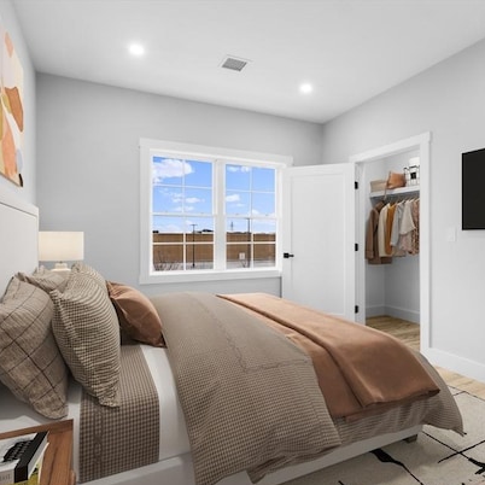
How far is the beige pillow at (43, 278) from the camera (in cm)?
178.5
